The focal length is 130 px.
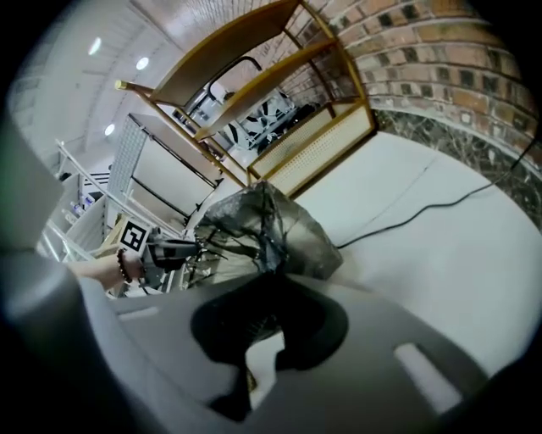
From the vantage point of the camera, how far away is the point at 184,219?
222.6 cm

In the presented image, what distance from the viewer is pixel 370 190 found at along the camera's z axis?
1.219 ft

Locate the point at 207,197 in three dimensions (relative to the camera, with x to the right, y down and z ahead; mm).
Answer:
(-1082, -244, 2003)

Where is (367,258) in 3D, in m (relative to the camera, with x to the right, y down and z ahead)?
(0.249, 0.120, 0.283)

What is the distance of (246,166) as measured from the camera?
1553 mm

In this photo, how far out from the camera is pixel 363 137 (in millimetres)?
479

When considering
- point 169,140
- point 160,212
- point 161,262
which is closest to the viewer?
point 161,262

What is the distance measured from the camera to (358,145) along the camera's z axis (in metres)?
0.50

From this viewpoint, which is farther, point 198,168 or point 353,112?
point 198,168

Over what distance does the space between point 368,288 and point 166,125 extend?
124.69 inches

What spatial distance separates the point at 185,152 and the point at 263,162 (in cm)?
185.9

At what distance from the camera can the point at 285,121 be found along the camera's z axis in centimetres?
109.6

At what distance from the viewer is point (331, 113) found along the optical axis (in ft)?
2.00

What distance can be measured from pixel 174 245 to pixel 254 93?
53.7 cm

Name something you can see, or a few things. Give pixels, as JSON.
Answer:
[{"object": "bag", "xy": [263, 225]}]

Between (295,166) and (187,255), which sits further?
(295,166)

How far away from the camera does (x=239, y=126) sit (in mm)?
1052

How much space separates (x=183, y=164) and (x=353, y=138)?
2.07 metres
